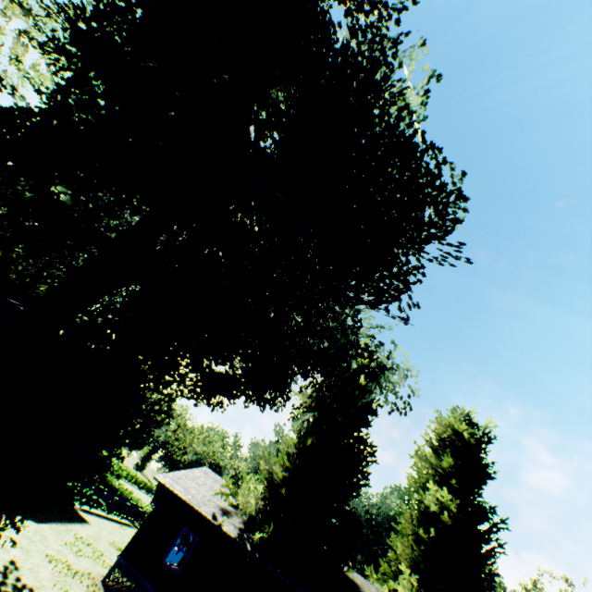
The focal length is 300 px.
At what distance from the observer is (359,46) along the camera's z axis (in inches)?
392

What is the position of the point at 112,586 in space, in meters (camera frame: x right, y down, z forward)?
(-8.87, 14.05, 14.30)

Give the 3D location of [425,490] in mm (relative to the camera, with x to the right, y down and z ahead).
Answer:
(12213, 18429, 28016)

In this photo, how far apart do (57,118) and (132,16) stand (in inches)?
209

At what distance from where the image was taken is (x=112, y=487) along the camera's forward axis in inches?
1367

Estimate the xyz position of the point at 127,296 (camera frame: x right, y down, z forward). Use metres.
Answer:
(-4.14, 0.01, 7.25)

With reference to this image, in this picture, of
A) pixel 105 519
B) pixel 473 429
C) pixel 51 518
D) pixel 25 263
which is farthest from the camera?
pixel 25 263

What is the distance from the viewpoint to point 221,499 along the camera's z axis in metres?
18.1

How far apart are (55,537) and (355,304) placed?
19363 millimetres

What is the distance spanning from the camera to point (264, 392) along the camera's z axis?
20.1 metres

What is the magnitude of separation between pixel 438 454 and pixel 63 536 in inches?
1211

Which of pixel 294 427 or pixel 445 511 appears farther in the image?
pixel 445 511

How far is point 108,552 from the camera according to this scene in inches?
734

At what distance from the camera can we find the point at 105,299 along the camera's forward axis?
22016 mm

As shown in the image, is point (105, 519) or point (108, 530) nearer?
point (108, 530)

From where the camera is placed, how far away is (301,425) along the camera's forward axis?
75.2ft

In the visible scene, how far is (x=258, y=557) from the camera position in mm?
14047

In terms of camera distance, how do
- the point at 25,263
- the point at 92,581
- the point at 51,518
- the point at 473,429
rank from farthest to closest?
1. the point at 25,263
2. the point at 473,429
3. the point at 51,518
4. the point at 92,581

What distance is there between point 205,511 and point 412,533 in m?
20.6

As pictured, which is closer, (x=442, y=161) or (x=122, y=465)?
(x=442, y=161)

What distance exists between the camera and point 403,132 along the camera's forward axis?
16.3m

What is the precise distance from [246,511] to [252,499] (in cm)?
157

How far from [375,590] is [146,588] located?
41.3ft
